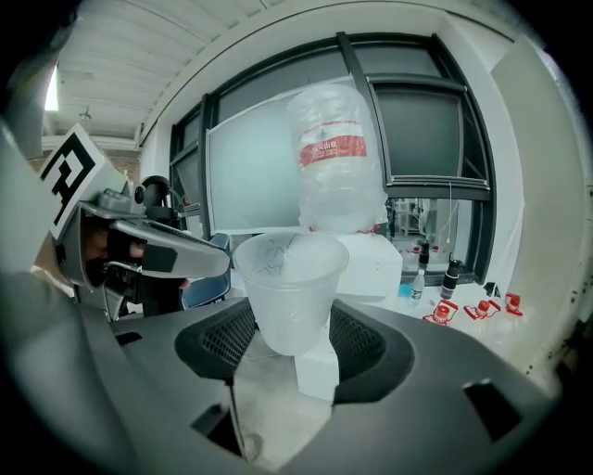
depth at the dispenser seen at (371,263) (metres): 0.29
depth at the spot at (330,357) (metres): 0.41
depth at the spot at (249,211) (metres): 1.27
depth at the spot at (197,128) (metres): 1.41
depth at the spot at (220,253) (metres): 0.12
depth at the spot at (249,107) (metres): 1.07
